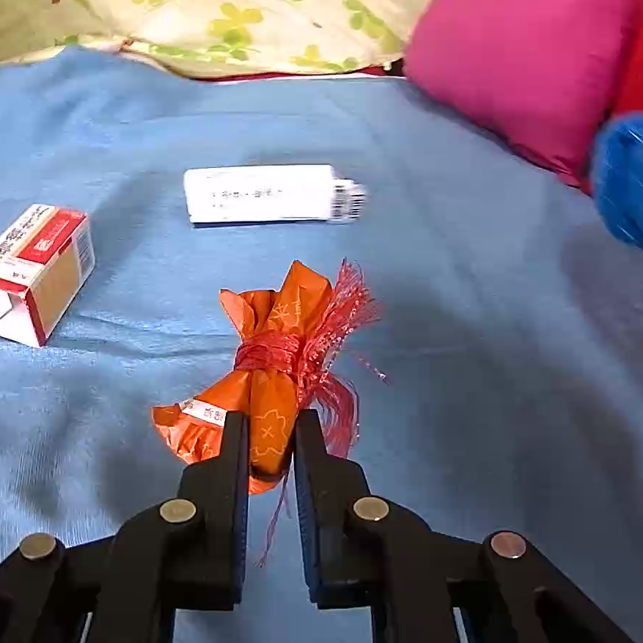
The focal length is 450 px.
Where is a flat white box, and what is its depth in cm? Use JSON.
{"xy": [266, 194], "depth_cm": 30.3}
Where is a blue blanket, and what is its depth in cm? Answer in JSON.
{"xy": [449, 319], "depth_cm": 25.5}
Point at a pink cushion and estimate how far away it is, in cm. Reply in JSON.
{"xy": [530, 33], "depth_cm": 36.4}
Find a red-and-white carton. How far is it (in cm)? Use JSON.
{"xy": [31, 275], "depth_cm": 22.5}
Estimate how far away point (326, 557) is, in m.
0.07
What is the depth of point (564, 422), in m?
0.20
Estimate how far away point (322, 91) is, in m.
0.55
